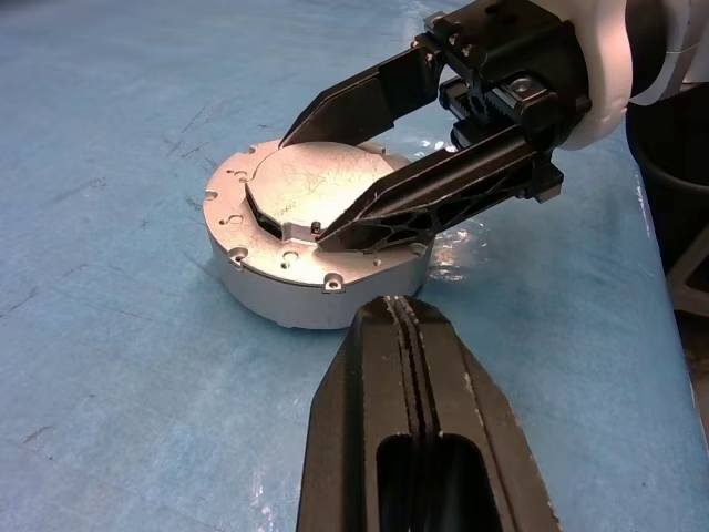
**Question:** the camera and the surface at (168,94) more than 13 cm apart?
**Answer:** Yep

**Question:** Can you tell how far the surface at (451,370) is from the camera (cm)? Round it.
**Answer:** 7 cm

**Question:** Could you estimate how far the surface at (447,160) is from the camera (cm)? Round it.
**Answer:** 14 cm

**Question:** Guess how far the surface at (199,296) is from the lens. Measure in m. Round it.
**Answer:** 0.18 m

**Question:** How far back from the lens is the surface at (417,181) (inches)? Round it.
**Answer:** 5 in

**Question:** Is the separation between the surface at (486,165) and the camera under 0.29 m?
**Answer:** Yep

